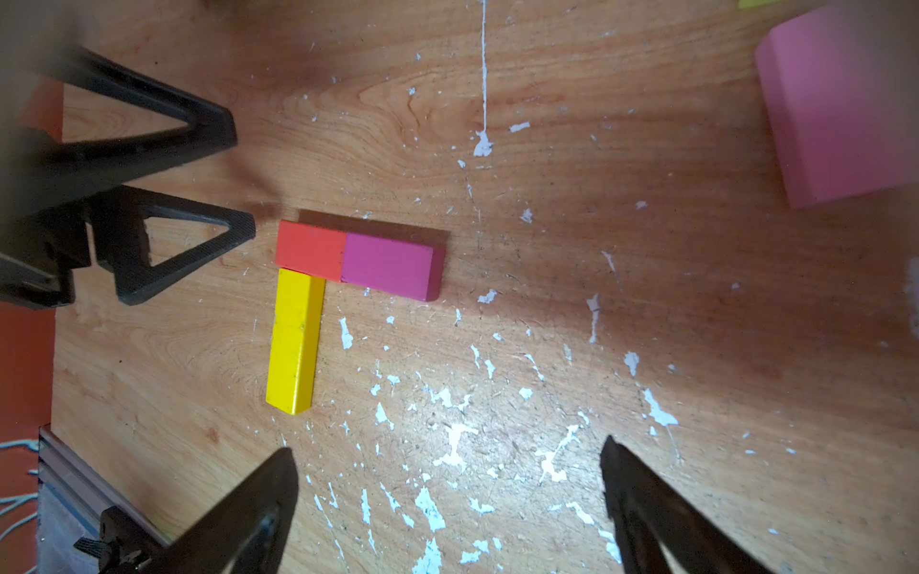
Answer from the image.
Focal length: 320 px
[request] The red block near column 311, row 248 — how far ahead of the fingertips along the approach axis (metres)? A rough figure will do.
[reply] Roughly 0.13 m ahead of the tips.
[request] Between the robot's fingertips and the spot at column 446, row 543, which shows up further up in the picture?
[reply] The robot's fingertips are further up in the picture.
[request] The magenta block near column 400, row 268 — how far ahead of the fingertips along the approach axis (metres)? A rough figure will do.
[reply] Roughly 0.10 m ahead of the tips.
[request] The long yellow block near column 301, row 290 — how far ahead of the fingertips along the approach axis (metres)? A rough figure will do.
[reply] Roughly 0.13 m ahead of the tips.
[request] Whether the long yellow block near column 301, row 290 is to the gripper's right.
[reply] no
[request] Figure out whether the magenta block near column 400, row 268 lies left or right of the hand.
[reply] left
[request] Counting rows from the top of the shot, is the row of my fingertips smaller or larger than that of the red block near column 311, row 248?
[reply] The row number is larger for the fingertips.
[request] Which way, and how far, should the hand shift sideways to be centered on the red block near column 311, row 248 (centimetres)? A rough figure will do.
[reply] About 9 cm to the left.
